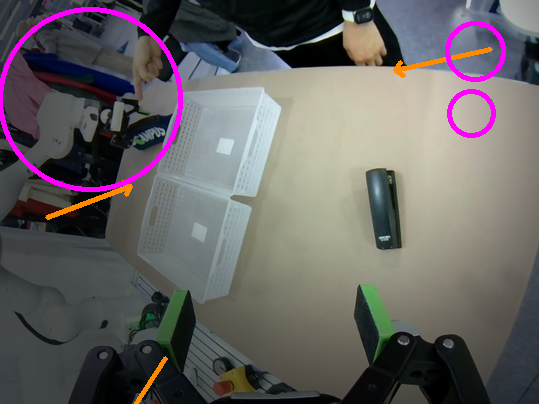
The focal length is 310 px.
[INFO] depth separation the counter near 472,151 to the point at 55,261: 128.8 cm
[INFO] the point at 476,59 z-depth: 110.9 cm
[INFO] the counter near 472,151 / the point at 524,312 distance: 101.5 cm
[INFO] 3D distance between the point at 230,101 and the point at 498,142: 53.9 cm
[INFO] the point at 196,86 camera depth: 81.4 cm
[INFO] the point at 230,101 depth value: 65.6 cm
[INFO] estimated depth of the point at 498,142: 34.8 cm
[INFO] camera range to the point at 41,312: 74.7 cm
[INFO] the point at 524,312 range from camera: 86.9 cm
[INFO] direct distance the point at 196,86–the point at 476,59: 129.3 cm
